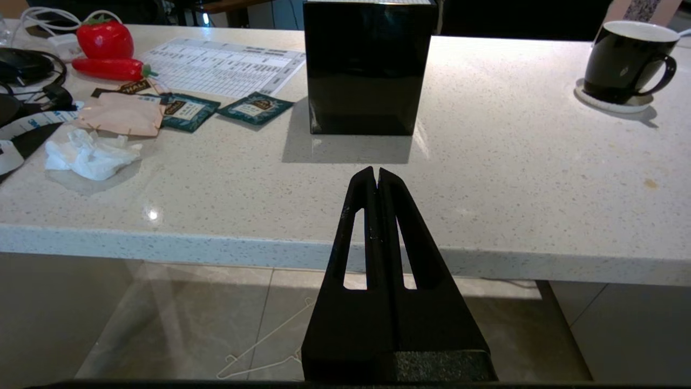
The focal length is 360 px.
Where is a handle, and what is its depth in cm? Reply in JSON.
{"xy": [670, 64], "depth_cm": 47.2}
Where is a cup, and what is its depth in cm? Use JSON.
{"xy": [634, 44], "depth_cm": 48.0}
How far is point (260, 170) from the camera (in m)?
0.399
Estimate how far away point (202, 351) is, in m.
1.101
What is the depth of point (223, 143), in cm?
43.9
